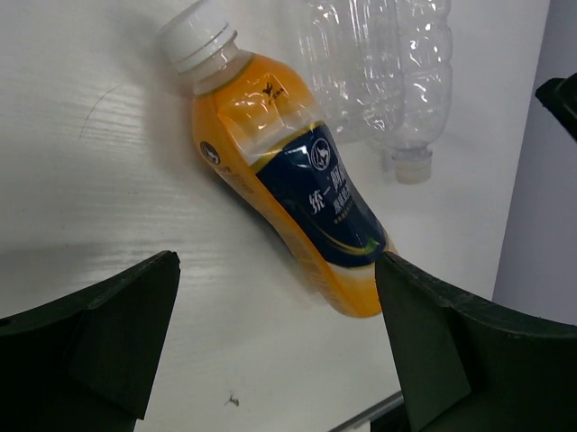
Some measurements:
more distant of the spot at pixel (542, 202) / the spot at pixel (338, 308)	the spot at pixel (542, 202)
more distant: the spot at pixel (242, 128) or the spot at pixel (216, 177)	the spot at pixel (216, 177)
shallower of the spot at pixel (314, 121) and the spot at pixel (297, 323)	the spot at pixel (314, 121)
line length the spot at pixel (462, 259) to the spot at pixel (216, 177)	406 millimeters
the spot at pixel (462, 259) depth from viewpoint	489 millimeters
